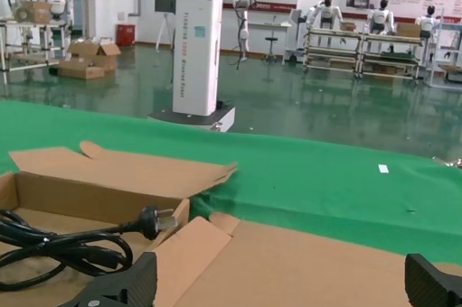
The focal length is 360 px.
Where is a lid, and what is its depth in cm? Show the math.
Position in the image: (153, 175)
Endpoints: (12, 152), (218, 183)
Size in pixels = √((218 − 12)² + (183 − 152)²) = 208 px
True size ≈ 31.6 cm
Distance = focal length × true size ÷ size in pixels = 360 × 31.6 ÷ 208 = 54.7 cm
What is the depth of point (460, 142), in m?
3.38
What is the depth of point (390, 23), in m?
5.86
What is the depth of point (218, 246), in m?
0.41
